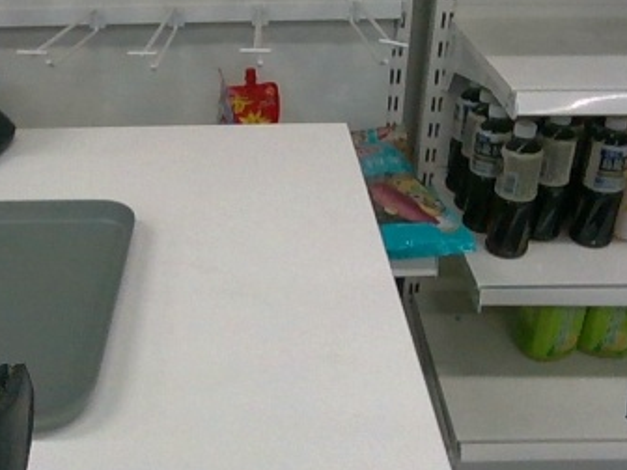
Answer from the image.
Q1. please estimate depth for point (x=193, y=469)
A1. ~40.9 cm

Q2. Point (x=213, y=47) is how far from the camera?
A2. ~120.2 cm

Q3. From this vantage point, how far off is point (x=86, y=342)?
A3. ~48.7 cm

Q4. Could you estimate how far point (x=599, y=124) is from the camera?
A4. ~110.9 cm

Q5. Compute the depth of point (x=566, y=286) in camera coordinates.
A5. ~110.2 cm

